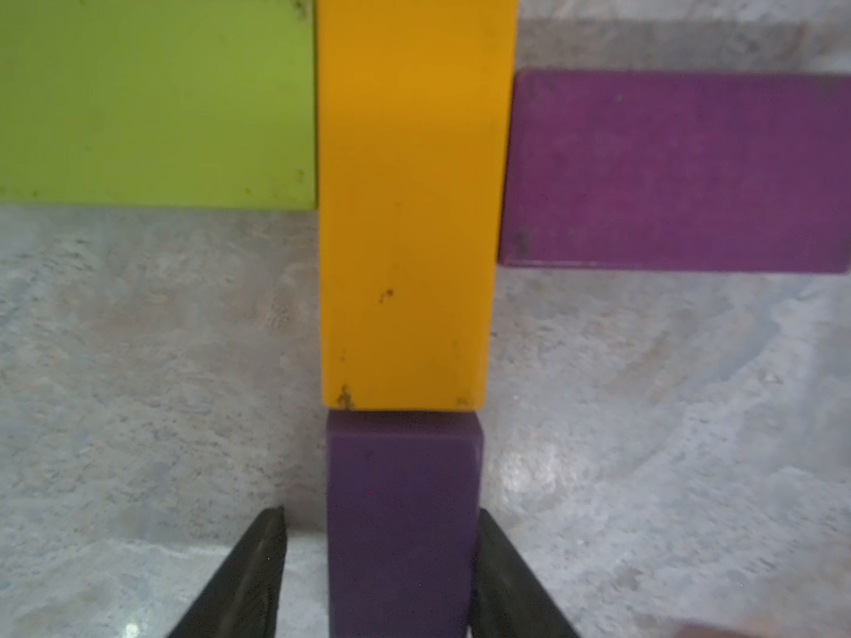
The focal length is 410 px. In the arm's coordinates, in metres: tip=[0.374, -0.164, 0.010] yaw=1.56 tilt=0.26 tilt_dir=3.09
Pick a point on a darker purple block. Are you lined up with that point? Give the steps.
Darker purple block: at (403, 516)
Spot straight below the gripper: (377, 523)
Error right in the picture ≈ 0.005 m
Error up in the picture ≈ 0.015 m
Picture right, in the arm's axes = (cos(yaw), sin(yaw)) = (cos(1.56), sin(1.56)) = (0.011, 1.000)
Picture up, in the arm's axes = (-sin(yaw), cos(yaw)) = (-1.000, 0.011)
Move = error right × picture right + error up × picture up = 0.005 × (0.011, 1.000) + 0.015 × (-1.000, 0.011) = (-0.015, 0.005) m
New position = tip + move = (0.374, -0.164) + (-0.015, 0.005) = (0.359, -0.159) m
Distance to move = √((-0.015)² + 0.005²) = 0.016 m
Lined up (within 0.02 m)? 0.016 < 0.02, so yes
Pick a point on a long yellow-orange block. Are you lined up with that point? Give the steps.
Long yellow-orange block: at (410, 164)
Spot straight below the gripper: (377, 523)
Error right in the picture ≈ 0.004 m
Error up in the picture ≈ 0.074 m
Picture right, in the arm's axes = (cos(yaw), sin(yaw)) = (cos(1.56), sin(1.56)) = (0.011, 1.000)
Picture up, in the arm's axes = (-sin(yaw), cos(yaw)) = (-1.000, 0.011)
Move = error right × picture right + error up × picture up = 0.004 × (0.011, 1.000) + 0.074 × (-1.000, 0.011) = (-0.074, 0.005) m
New position = tip + move = (0.374, -0.164) + (-0.074, 0.005) = (0.300, -0.159) m
Distance to move = √((-0.074)² + 0.005²) = 0.074 m
Lined up (within 0.02 m)? 0.074 ≥ 0.02, so no
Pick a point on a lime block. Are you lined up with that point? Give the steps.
Lime block: at (114, 94)
Spot straight below the gripper: (377, 523)
Error right in the picture ≈ -0.040 m
Error up in the picture ≈ 0.084 m
Picture right, in the arm's axes = (cos(yaw), sin(yaw)) = (cos(1.56), sin(1.56)) = (0.011, 1.000)
Picture up, in the arm's axes = (-sin(yaw), cos(yaw)) = (-1.000, 0.011)
Move = error right × picture right + error up × picture up = -0.040 × (0.011, 1.000) + 0.084 × (-1.000, 0.011) = (-0.084, -0.039) m
New position = tip + move = (0.374, -0.164) + (-0.084, -0.039) = (0.290, -0.203) m
Distance to move = √((-0.084)² + (-0.039)²) = 0.093 m
Lined up (within 0.02 m)? 0.093 ≥ 0.02, so no
